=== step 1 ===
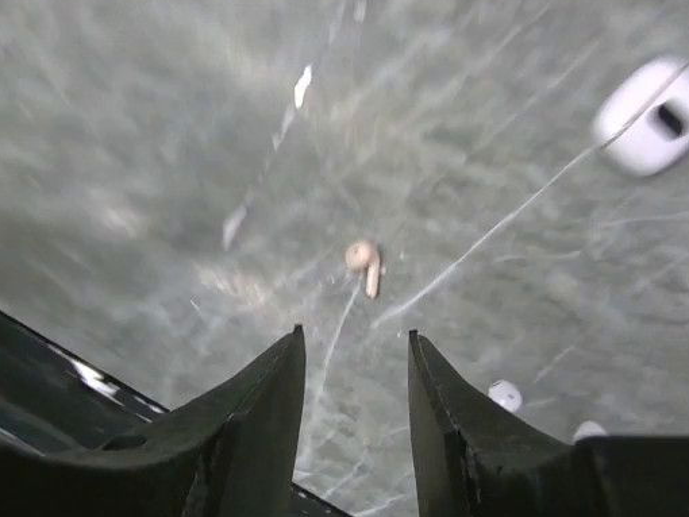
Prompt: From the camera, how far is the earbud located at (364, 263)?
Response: 0.297 m

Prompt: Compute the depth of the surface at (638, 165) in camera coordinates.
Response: 0.256 m

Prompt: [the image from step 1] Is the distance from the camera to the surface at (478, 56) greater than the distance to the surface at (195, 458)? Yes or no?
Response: yes

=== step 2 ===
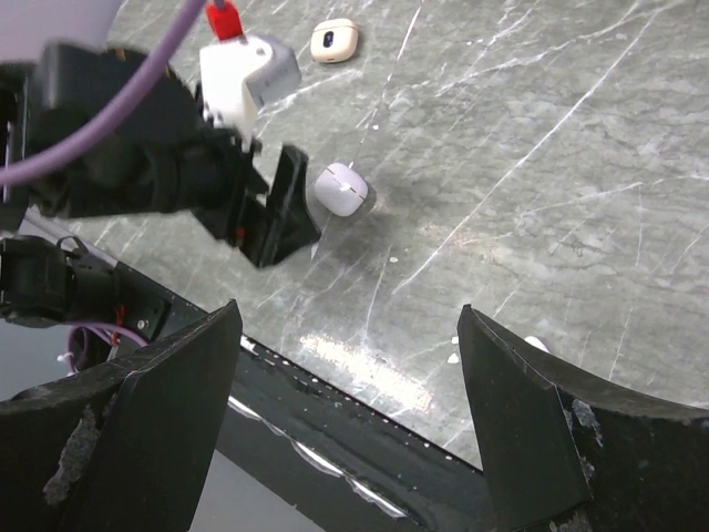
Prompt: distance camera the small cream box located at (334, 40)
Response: 0.465 m

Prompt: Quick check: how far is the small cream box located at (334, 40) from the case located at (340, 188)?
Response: 0.162 m

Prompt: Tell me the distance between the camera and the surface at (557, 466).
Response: 0.072 m

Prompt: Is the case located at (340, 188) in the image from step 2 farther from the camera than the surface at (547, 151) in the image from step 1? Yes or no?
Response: yes

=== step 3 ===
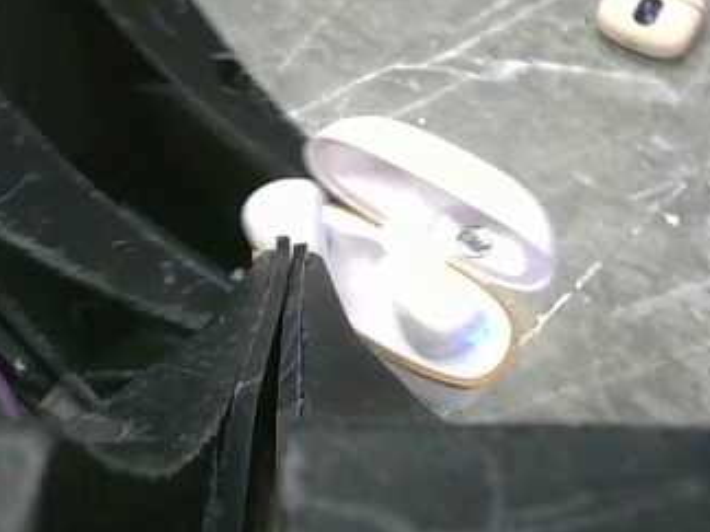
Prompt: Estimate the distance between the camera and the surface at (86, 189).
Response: 0.164 m

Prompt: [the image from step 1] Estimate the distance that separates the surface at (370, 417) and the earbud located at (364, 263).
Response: 0.087 m

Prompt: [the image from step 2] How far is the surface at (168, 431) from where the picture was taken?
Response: 0.097 m

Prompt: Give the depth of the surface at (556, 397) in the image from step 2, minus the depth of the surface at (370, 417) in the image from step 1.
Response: -0.223 m

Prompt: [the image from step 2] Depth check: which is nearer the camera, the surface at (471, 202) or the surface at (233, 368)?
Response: the surface at (233, 368)

